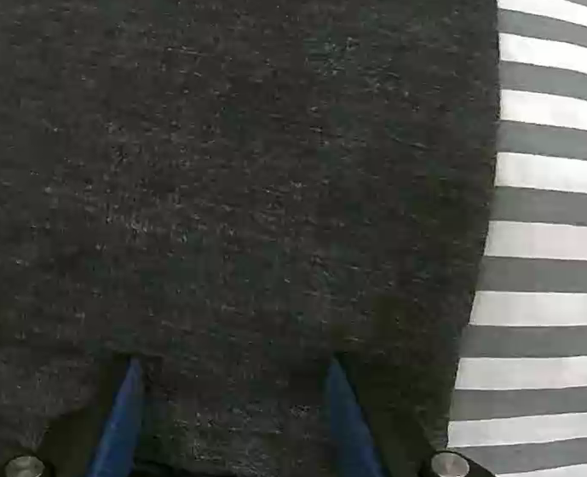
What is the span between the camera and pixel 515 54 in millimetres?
128

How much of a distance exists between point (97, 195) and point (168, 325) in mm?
33

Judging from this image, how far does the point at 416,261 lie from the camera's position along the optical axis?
0.371 feet

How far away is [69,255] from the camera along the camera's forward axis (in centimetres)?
10.9

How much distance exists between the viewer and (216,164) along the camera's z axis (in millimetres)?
113

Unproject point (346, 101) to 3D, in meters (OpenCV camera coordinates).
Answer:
(0.012, -0.031, 0.117)

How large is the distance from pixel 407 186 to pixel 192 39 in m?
0.06

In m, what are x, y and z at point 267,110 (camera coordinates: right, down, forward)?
(-0.005, -0.029, 0.116)

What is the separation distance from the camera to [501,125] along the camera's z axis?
0.409 ft

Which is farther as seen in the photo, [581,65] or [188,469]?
[581,65]

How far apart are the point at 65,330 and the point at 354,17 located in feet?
0.33

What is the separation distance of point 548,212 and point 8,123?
0.14 meters

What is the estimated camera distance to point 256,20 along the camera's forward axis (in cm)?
11.9

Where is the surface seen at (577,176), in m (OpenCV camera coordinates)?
(0.075, -0.016, 0.122)

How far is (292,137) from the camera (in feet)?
0.38

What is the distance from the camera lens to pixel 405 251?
4.45 inches

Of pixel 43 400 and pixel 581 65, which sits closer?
pixel 43 400

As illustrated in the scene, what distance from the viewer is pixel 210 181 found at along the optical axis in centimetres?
11.3

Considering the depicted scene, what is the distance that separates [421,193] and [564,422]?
70 millimetres
